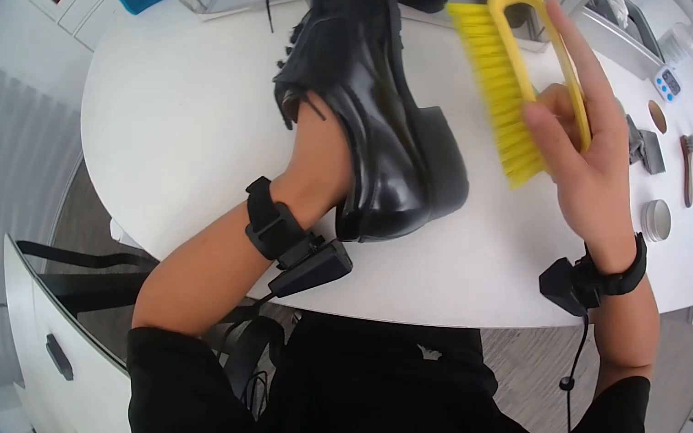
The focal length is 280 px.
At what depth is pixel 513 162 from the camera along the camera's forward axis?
167mm

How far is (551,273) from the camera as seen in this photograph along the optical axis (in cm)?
17.9

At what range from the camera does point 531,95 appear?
0.468 ft

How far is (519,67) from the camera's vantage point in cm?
13.9

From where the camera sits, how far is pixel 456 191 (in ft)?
0.645

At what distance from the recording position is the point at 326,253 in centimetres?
21.8

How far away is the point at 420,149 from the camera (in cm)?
18.7

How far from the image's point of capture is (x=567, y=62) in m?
0.113
